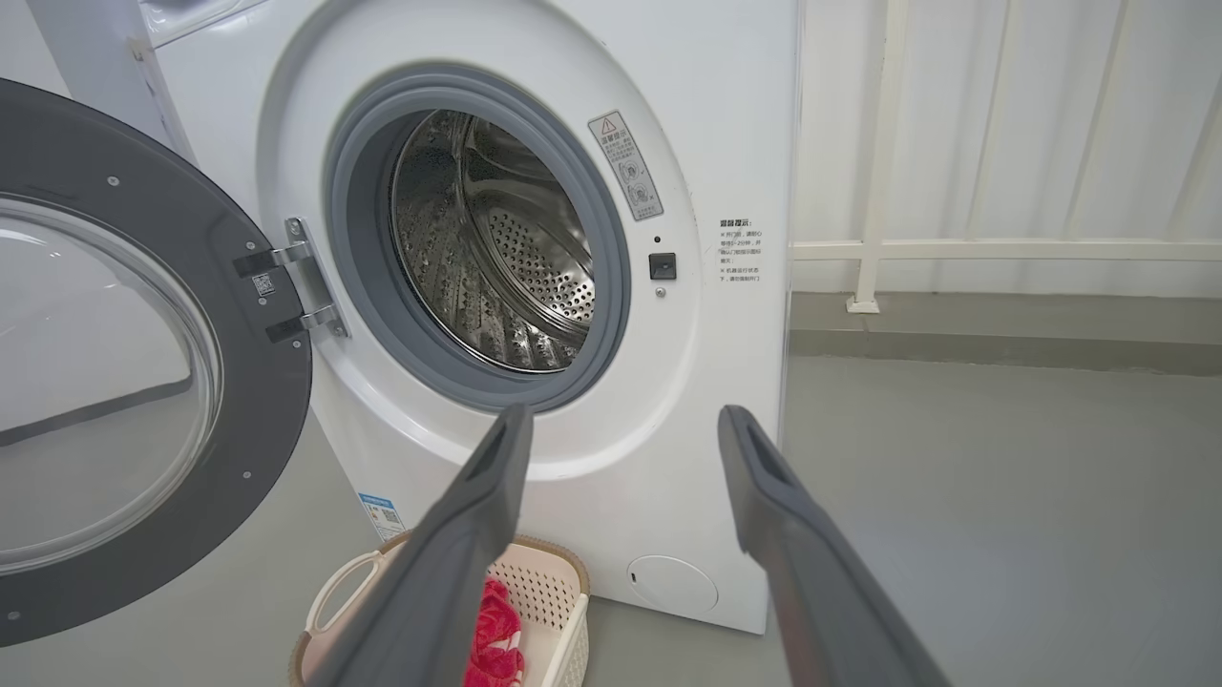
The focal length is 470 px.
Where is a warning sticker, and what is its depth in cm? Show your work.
Position in the image: (608, 127)
Endpoints: (602, 116), (652, 215)
Apparent size = √((652 − 602)² + (215 − 116)²) = 111 px
Physical size ≈ 8.1 cm
Distance = focal length × physical size ÷ apparent size = 470 × 8.1 ÷ 111 = 34.3 cm
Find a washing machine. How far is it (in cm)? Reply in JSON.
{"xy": [464, 232], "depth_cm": 73.8}
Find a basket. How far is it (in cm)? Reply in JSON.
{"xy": [540, 571], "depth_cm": 55.1}
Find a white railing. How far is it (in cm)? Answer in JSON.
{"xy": [875, 249], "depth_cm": 100.9}
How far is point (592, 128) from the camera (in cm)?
34.9
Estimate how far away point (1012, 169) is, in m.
0.90
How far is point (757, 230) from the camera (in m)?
0.33
